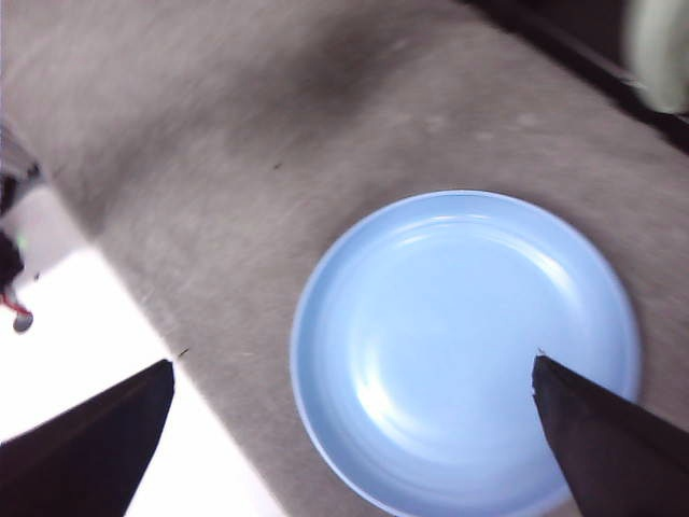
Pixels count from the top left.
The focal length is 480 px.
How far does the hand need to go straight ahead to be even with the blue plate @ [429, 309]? 176 mm
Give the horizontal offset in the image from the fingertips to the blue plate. 49 mm right
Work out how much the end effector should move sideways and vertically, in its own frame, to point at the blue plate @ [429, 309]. 49 mm right and 73 mm down
